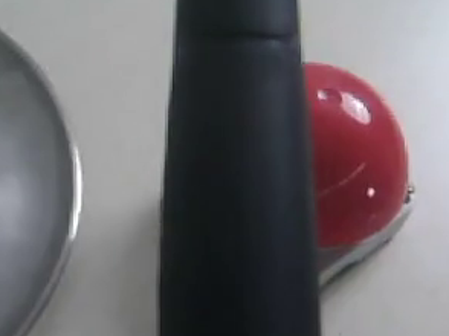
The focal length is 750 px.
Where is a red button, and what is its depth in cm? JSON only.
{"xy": [359, 141], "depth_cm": 30.0}
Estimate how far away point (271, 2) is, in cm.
9.5
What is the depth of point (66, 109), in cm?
36.8
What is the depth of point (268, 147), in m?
0.089
